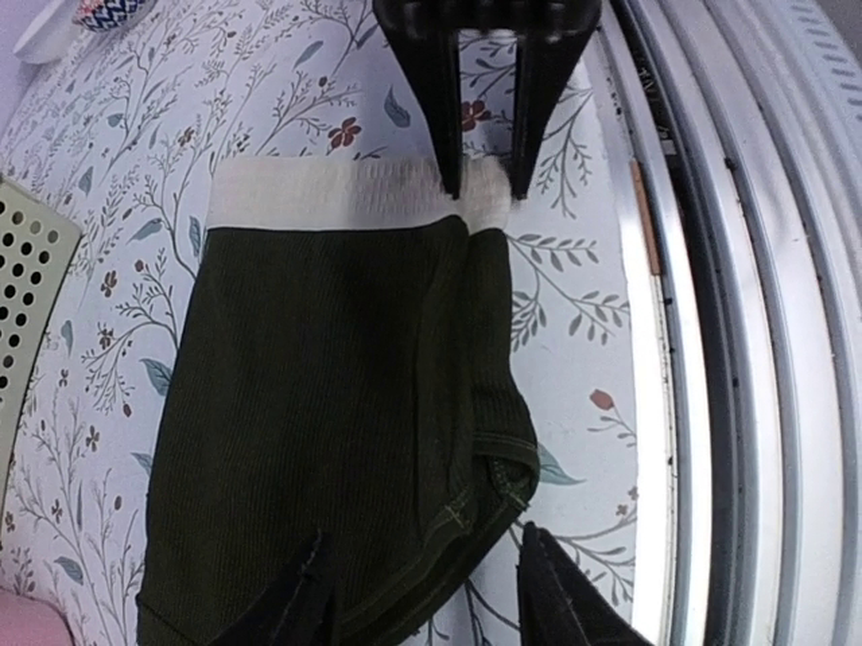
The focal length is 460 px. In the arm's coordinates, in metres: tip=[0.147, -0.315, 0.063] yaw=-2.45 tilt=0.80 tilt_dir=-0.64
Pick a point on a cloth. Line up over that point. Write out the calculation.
Cloth: at (345, 404)
Going straight down, the gripper lands at: (461, 526)
Gap right in the image ≈ -0.044 m
Gap up in the image ≈ 0.041 m
Image right, in the arm's axes = (cos(yaw), sin(yaw)) = (cos(-2.45), sin(-2.45)) = (-0.770, -0.638)
Image up, in the arm's axes = (-sin(yaw), cos(yaw)) = (0.638, -0.770)
Move = gap right × image right + gap up × image up = -0.044 × (-0.770, -0.638) + 0.041 × (0.638, -0.770) = (0.060, -0.003) m
Goal = tip + move = (0.147, -0.315) + (0.060, -0.003) = (0.207, -0.318) m
Length of the move = √(0.060² + (-0.003)²) = 0.060 m
Lined up before moving (within 0.02 m)? 0.060 ≥ 0.02, so no
